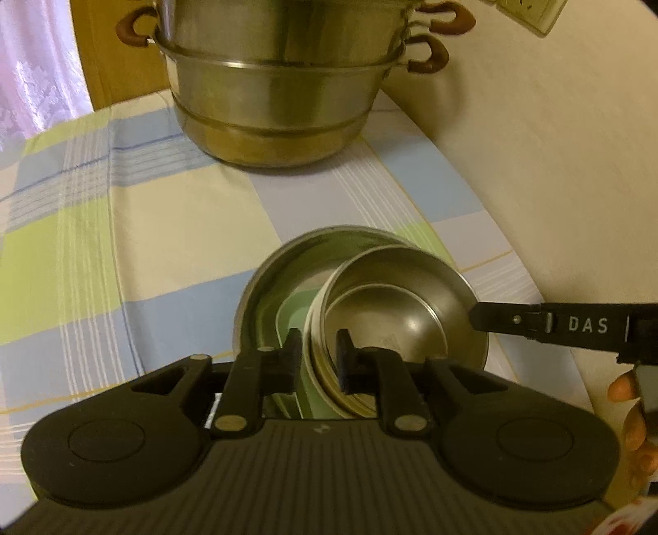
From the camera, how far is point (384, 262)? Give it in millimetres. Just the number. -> 200
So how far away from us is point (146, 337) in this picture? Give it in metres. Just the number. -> 0.235
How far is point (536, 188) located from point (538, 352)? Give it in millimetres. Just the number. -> 210
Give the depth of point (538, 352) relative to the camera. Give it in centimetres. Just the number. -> 30.1
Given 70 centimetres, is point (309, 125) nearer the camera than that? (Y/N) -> Y
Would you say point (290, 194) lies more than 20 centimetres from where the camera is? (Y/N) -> Y
